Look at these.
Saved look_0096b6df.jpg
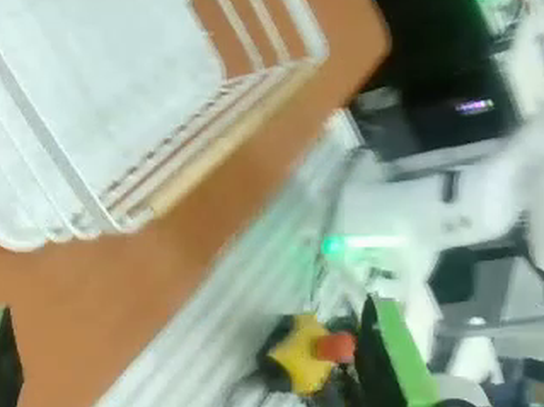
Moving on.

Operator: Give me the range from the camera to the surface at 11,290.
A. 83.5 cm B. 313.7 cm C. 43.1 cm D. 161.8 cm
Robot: C
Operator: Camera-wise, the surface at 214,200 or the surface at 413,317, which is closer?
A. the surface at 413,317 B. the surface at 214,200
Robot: B
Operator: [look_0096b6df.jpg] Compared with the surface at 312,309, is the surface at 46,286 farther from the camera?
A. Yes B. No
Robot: B
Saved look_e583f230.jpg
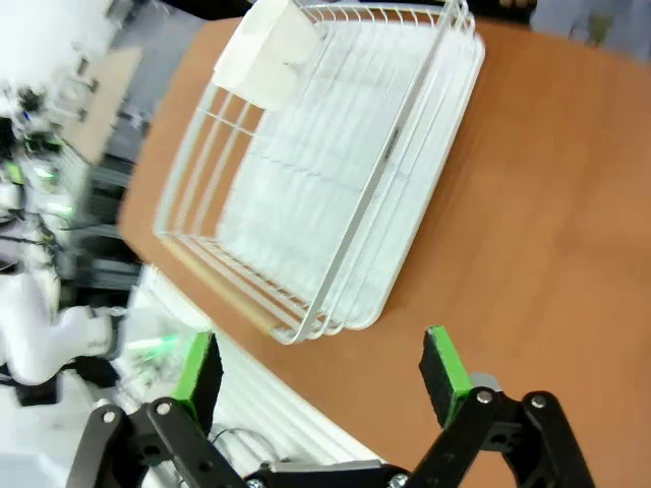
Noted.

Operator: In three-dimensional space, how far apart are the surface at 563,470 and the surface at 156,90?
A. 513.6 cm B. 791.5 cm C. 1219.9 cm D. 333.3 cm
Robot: D
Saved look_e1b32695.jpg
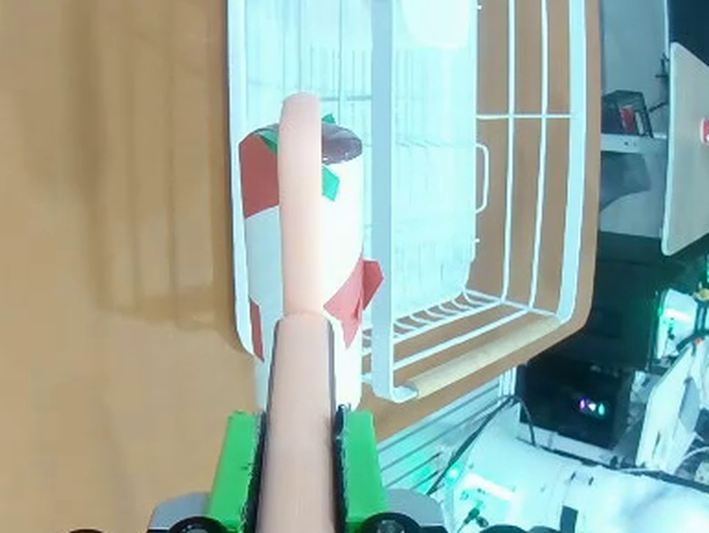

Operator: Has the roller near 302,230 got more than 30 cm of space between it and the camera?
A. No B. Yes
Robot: A
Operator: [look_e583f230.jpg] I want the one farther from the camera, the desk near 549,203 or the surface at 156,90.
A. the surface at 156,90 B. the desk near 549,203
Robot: A
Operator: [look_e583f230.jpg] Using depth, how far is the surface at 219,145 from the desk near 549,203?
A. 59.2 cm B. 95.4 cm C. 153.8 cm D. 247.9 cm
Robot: A
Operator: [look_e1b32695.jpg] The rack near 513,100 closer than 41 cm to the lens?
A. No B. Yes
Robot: A
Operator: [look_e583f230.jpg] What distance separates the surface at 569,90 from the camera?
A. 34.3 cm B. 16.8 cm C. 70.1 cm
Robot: A
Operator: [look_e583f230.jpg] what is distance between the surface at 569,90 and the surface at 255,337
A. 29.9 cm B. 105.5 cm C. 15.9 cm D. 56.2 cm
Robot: D
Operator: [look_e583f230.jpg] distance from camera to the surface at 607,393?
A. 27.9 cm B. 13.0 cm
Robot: A
